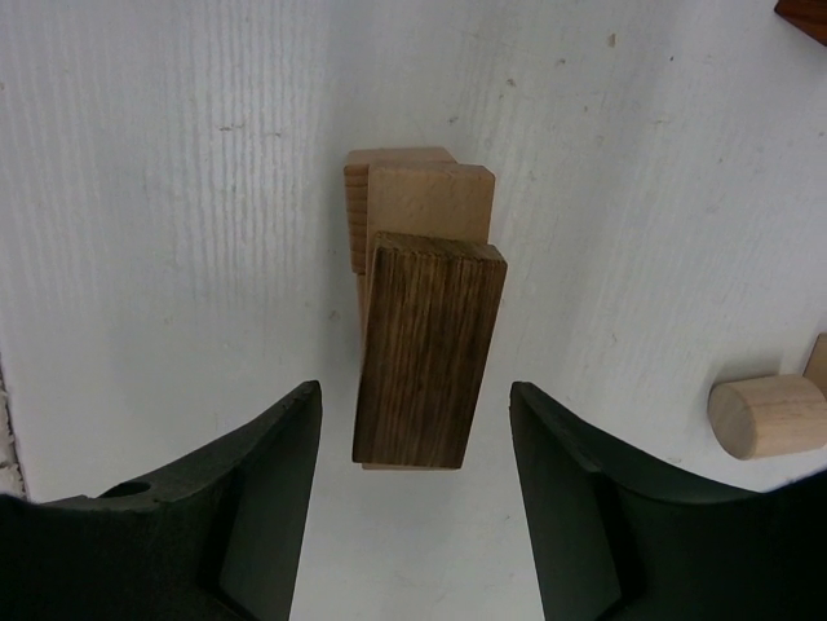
What's the range from the camera to the round block at (765, 417)?
18.2 cm
width of the dark brown oblong wood block at (434, 294)?
2.9 cm
How far into the scene is the dark brown oblong wood block at (434, 294), counting from the camera?
11.5 cm
